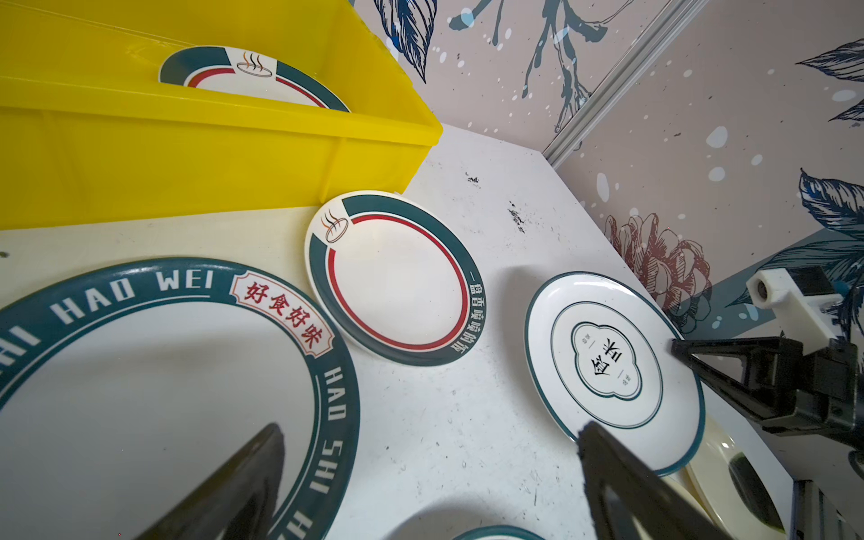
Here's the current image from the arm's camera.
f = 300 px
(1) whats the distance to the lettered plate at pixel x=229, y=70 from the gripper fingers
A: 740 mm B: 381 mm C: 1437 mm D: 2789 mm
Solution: B
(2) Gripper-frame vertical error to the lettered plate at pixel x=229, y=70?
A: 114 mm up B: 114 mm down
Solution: A
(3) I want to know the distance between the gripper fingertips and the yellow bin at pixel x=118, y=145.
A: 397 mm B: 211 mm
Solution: B
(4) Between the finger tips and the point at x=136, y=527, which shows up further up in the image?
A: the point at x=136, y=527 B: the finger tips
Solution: B
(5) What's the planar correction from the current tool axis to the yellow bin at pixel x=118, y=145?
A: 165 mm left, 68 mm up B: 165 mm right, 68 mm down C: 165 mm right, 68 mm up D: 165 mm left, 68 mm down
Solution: A
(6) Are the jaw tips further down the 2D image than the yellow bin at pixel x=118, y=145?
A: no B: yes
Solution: B
